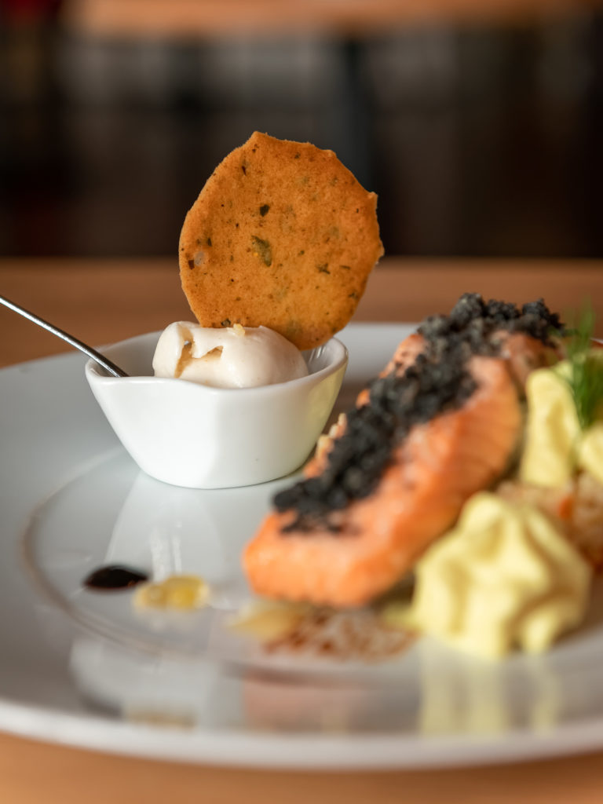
Based on the photo, the length of the scoop of white cheese is estimated at 45 mm.
The scoop of white cheese and the black tapenade crust differ in depth, and the closer of them is the black tapenade crust.
Seen from the camera, the orange cracker near (x=279, y=241) lies at a depth of 450 mm.
From the viewpoint of this photo, the salmon fillet is 358 mm away.
To fit around the piped mashed potato near (x=498, y=582), the fingers should spread 48 mm.
In reality, the orange cracker near (x=279, y=241) is 58 mm wide.
